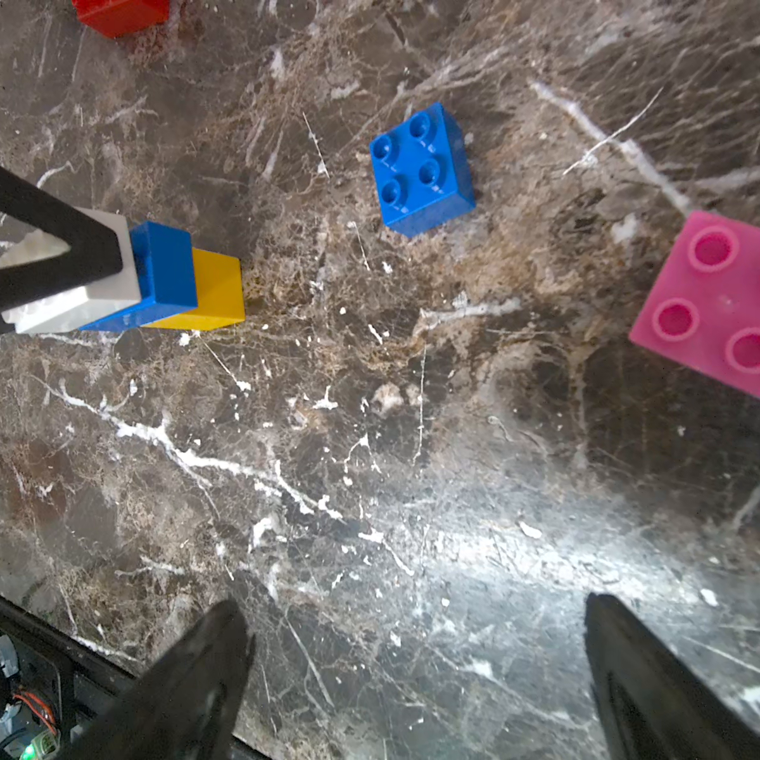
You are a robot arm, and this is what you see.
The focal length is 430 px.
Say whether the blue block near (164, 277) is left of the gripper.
yep

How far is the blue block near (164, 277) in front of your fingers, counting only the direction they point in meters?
Projected onto the approach axis, the distance from the fingertips to the blue block near (164, 277) comes to 0.110 metres.

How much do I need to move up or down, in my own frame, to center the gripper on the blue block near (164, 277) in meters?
For the arm to point straight at the blue block near (164, 277), its up/down shift in the gripper's own frame is 0.044 metres up.

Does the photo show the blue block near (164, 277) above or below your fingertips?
The blue block near (164, 277) appears above the fingertips in the photo.

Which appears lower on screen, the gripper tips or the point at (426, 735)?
In the picture, the point at (426, 735) appears lower than the gripper tips.

